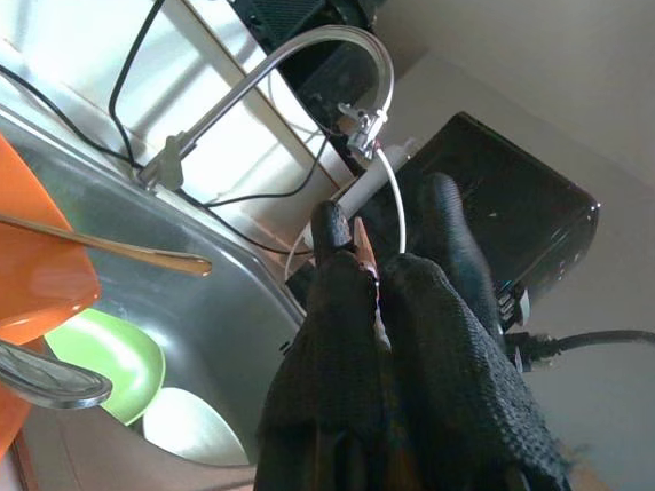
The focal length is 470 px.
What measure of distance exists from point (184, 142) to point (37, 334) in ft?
1.444

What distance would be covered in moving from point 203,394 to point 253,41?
0.497 metres

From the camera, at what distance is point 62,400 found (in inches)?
4.90

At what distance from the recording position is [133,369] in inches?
19.90

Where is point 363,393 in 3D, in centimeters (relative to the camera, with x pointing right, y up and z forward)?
(0.5, -2.0, 6.2)

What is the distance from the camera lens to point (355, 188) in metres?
0.830

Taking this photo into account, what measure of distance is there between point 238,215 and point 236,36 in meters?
0.333

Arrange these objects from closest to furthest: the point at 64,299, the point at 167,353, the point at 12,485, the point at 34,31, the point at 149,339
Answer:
the point at 12,485
the point at 64,299
the point at 34,31
the point at 149,339
the point at 167,353

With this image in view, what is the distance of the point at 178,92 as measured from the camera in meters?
0.607

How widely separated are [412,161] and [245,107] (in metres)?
0.307

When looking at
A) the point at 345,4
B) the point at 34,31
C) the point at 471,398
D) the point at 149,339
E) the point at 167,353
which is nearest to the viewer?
the point at 471,398

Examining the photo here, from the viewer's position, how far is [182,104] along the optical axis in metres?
0.624

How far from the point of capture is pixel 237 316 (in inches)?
28.11

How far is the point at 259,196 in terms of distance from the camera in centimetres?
73.0

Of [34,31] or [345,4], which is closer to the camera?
[34,31]

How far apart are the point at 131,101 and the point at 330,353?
1.975 feet

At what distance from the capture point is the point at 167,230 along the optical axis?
608 mm

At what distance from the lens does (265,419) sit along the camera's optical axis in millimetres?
64

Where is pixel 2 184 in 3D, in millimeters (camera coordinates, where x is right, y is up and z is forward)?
(-170, 32, 241)

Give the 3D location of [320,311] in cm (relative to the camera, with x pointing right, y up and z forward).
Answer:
(-0.1, -1.1, 7.6)

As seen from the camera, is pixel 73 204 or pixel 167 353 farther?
pixel 167 353

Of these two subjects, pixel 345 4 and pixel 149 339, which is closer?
pixel 149 339
